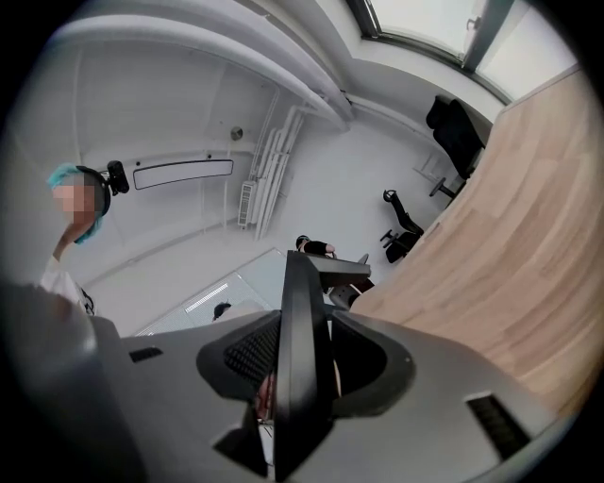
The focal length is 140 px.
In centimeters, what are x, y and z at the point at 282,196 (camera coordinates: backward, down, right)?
(-301.7, -101.1, -47.0)

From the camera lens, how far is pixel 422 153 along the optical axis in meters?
1.444

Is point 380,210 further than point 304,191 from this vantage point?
No

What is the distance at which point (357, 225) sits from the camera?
7.670ft

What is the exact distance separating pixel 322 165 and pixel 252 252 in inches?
87.17

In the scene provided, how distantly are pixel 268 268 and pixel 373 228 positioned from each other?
210.6 cm

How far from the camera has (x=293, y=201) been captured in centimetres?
290.2

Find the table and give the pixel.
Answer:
(510,246)

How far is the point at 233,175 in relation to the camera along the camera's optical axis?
241.3cm

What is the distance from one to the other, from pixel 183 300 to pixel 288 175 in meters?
2.949

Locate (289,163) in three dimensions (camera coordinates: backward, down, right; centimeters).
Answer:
(-265.4, -159.8, -30.1)

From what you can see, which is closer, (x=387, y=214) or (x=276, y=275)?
(x=387, y=214)

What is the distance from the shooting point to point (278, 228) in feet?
11.076

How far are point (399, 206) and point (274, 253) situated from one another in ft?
8.437

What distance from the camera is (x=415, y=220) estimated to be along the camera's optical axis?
179.7cm

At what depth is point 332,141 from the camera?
2075mm

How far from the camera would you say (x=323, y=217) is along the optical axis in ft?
8.679
